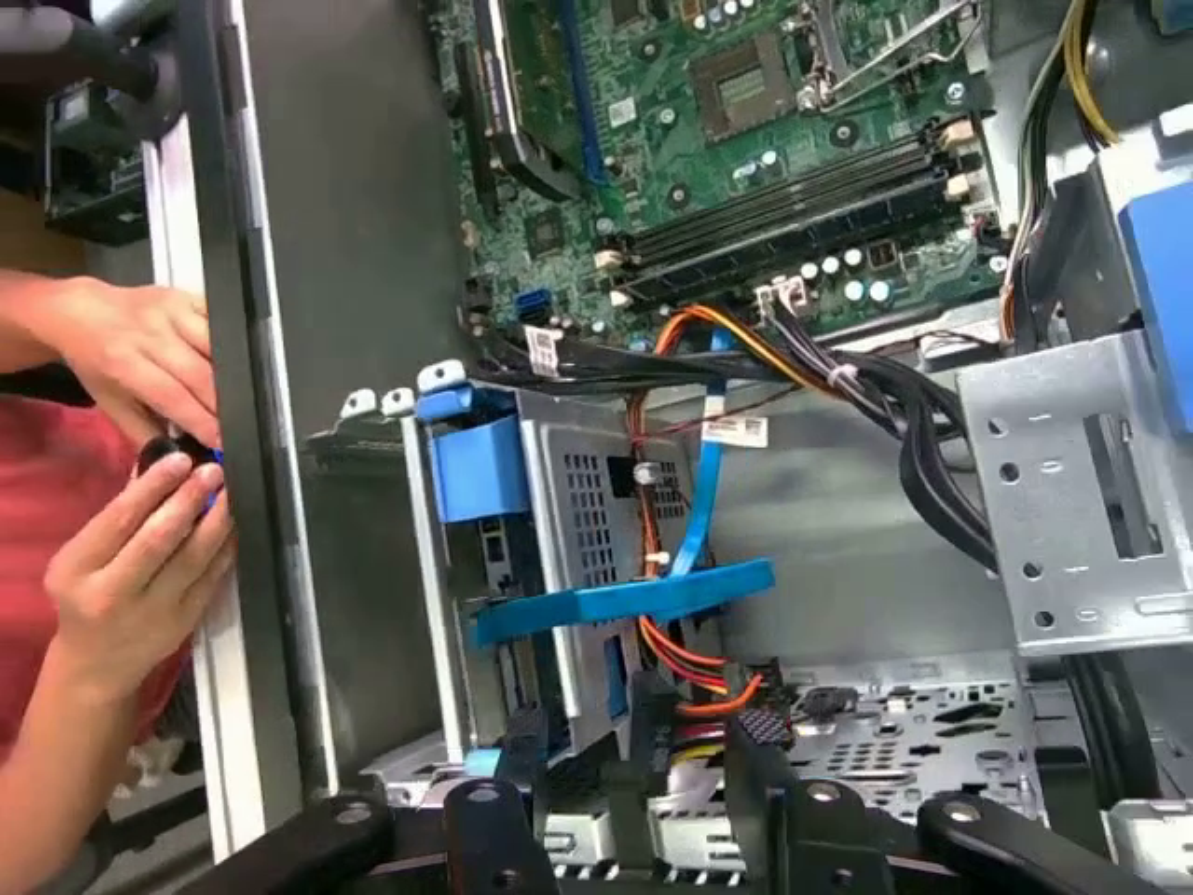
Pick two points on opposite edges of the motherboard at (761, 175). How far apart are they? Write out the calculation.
Actual size ≈ 25.7 cm
Edges: (459, 175), (988, 175)
Apparent size = 988 − 459 = 529 px
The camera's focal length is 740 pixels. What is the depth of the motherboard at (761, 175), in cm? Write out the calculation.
Depth = focal length × actual size ÷ apparent size = 740 × 25.7 ÷ 529 = 36.0 cm
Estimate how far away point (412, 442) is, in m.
0.231
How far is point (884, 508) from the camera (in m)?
0.315
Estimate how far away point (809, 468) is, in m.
0.329
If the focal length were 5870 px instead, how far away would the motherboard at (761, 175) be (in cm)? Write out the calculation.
Depth = focal length × actual size ÷ apparent size = 5870 × 25.7 ÷ 529 = 285.2 cm
